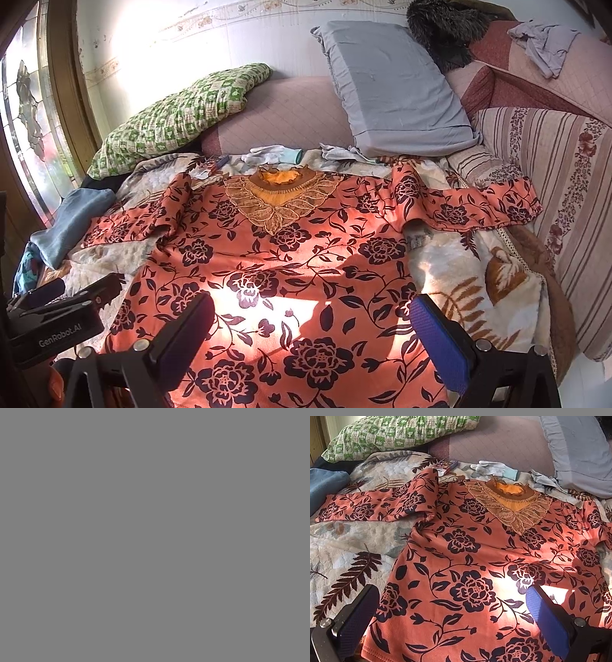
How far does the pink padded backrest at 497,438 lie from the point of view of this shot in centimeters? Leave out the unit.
58.8
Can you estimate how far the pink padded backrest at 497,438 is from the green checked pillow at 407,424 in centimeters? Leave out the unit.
34.8
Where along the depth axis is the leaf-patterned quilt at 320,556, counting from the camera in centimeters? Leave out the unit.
29.5
